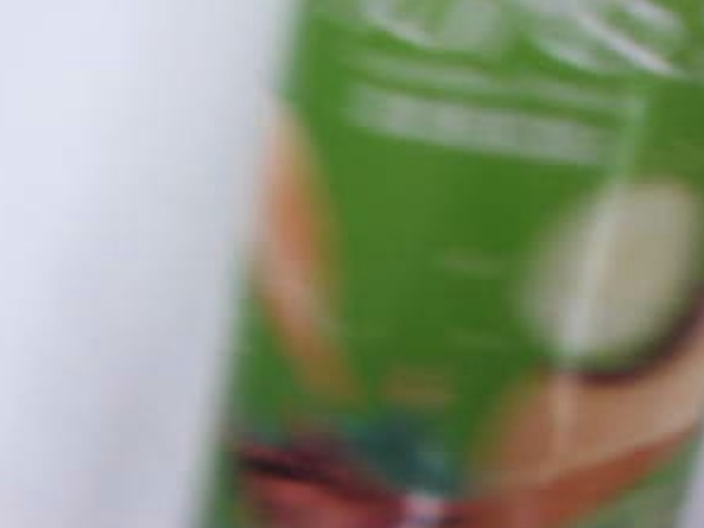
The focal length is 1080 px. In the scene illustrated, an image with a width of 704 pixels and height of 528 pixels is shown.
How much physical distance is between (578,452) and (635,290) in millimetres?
18

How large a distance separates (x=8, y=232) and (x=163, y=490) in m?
0.057

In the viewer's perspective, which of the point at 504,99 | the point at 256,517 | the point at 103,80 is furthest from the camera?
the point at 103,80

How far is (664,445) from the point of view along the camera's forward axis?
0.386 ft

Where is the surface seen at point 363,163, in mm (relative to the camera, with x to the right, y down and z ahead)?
(1, -10, 109)

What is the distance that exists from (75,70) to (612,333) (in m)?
0.121

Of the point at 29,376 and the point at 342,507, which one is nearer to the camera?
the point at 342,507

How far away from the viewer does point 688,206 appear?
4.23 inches

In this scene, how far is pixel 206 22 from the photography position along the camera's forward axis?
7.28 inches

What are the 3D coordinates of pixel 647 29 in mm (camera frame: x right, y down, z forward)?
(28, -22, 100)

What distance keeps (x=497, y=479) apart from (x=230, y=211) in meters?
0.092

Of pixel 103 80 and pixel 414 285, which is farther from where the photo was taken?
pixel 103 80

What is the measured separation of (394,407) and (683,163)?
38mm

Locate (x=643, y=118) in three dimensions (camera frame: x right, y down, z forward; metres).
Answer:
(0.028, -0.014, 0.103)

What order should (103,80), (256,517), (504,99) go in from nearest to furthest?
(504,99) < (256,517) < (103,80)

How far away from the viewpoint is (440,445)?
11.4cm

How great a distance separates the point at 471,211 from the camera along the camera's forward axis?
0.349 feet

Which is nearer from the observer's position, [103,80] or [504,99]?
[504,99]

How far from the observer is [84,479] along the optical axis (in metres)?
0.213

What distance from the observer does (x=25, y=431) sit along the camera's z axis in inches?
8.44

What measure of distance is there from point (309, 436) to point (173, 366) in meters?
0.089

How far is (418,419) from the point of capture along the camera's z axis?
0.372 feet

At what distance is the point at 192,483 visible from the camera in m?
0.208
